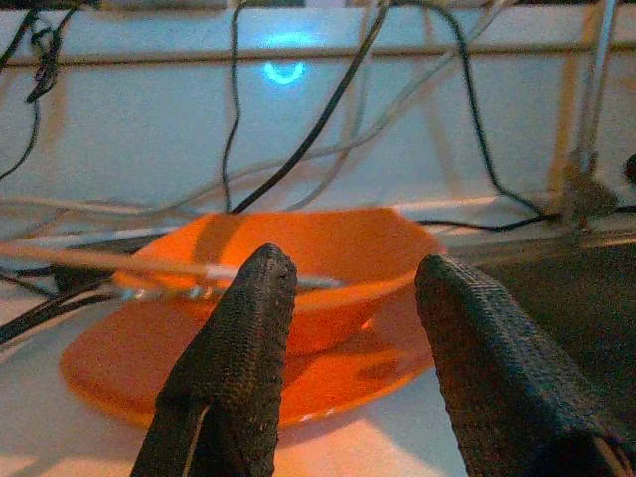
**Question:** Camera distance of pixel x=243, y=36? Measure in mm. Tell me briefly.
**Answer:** In this image, the depth of pixel x=243, y=36 is roughly 365 millimetres.

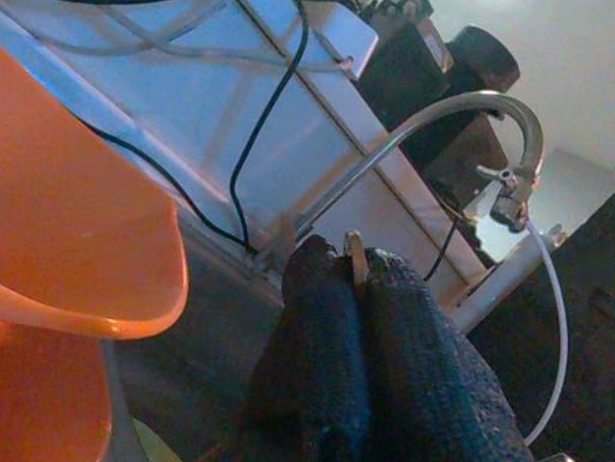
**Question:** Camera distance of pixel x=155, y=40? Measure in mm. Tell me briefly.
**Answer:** In this image, the depth of pixel x=155, y=40 is roughly 478 millimetres.

